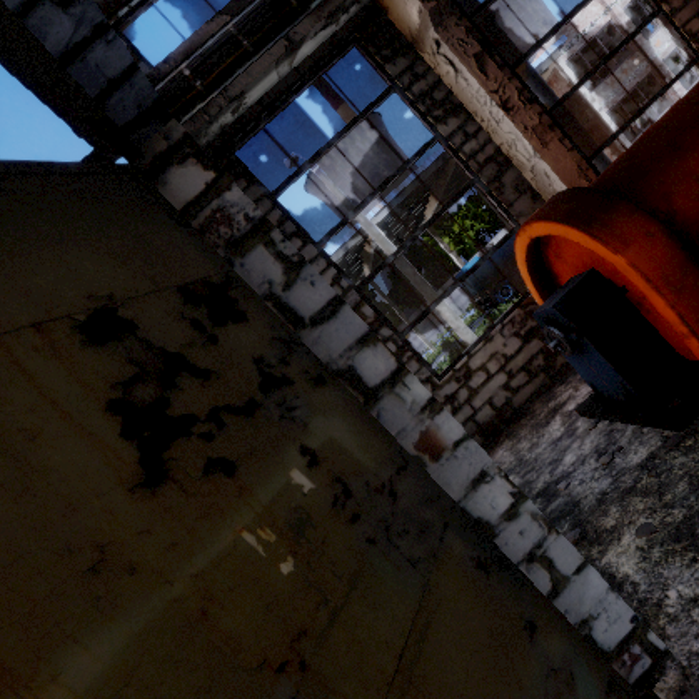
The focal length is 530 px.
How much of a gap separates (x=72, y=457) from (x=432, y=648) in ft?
4.63

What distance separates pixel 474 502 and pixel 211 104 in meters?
7.51

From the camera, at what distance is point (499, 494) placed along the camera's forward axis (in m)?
2.70

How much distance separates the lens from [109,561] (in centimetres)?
145

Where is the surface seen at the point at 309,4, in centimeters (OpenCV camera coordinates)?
(-50, -494, 841)

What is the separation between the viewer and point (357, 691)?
1.61m

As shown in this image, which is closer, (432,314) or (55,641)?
(55,641)

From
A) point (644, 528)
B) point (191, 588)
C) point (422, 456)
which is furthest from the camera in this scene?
point (644, 528)

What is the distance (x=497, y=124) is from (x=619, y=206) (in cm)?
469

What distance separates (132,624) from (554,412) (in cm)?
716

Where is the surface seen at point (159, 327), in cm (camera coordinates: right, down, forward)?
(-71, -7, 217)

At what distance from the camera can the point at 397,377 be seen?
9.01 feet

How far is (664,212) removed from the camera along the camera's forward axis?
4.74m

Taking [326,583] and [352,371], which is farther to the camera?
[352,371]

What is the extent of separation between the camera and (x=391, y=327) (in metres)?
9.11

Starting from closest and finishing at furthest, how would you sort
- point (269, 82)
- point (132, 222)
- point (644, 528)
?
point (132, 222)
point (644, 528)
point (269, 82)

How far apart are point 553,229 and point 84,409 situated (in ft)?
15.3

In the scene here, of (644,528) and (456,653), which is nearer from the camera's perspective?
(456,653)

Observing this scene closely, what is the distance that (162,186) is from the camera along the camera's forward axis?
2.82 m

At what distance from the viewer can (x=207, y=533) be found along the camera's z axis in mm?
1681

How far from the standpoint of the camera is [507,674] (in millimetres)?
2079

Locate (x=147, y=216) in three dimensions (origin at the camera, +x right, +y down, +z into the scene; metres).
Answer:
(-0.88, -0.58, 2.62)

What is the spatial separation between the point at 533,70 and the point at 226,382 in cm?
1058
